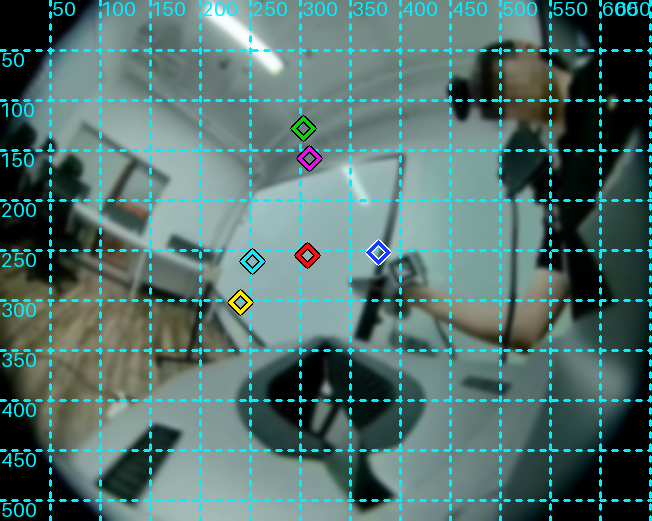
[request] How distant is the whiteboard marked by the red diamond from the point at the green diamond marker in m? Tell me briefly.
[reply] 2.544 meters or so.
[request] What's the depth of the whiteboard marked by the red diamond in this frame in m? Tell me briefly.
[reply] Close to 0.579 meters.
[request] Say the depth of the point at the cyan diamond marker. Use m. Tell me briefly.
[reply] I'd estimate 0.780 meters.
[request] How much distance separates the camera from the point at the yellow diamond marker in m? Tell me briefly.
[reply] 0.704 meters, roughly.
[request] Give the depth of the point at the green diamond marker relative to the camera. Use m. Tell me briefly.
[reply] The depth is 2.023 meters.
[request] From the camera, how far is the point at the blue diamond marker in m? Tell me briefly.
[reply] The point at the blue diamond marker sits about 0.433 meters away.
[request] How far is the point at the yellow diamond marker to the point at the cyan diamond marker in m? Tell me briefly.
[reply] approx 0.225 meters
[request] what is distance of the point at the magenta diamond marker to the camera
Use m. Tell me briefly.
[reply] 2.260 meters or so.
